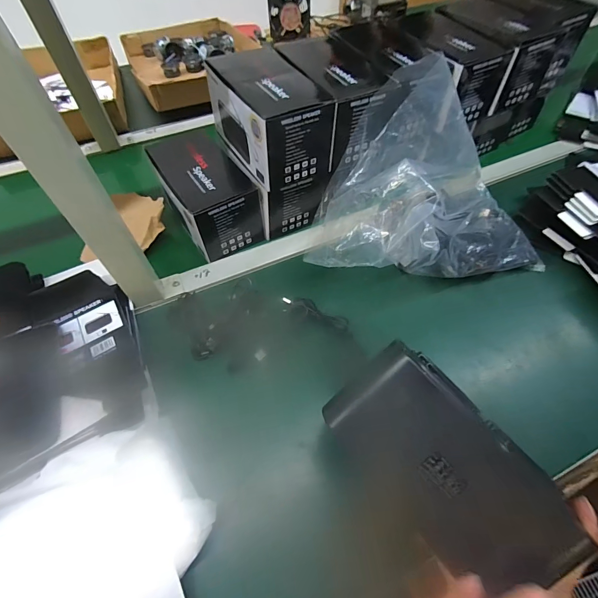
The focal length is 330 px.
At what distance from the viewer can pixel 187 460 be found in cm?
36.0

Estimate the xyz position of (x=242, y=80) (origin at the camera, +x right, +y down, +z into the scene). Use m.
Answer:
(-0.076, -0.295, 0.446)

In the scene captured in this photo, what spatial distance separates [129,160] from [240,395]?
2.130ft

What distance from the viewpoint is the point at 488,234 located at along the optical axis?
50.4 cm

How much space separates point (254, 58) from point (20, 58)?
0.334 meters

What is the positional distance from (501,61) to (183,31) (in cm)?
101.3

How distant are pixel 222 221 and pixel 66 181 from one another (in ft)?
0.654

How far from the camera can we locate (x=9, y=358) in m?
0.402

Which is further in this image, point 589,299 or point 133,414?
point 589,299

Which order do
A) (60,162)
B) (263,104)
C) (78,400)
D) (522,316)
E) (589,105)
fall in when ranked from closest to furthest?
(60,162) < (78,400) < (263,104) < (522,316) < (589,105)

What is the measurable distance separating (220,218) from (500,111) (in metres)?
0.552

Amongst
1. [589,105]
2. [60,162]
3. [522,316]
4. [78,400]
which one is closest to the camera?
[60,162]

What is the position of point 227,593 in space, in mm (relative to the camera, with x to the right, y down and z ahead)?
(-66, 272, 307)

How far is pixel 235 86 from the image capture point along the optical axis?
433 mm

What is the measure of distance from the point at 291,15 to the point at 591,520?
1311 mm

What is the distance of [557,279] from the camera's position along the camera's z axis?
1.621 ft

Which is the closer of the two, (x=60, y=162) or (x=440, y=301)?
(x=60, y=162)

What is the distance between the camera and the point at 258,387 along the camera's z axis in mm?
413

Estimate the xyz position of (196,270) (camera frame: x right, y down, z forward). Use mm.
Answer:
(-161, -45, 515)

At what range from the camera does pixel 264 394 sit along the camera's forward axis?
1.339 ft

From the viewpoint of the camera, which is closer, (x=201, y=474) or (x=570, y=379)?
(x=201, y=474)

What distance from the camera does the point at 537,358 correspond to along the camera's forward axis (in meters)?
0.427

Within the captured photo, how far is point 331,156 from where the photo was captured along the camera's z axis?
0.485 meters
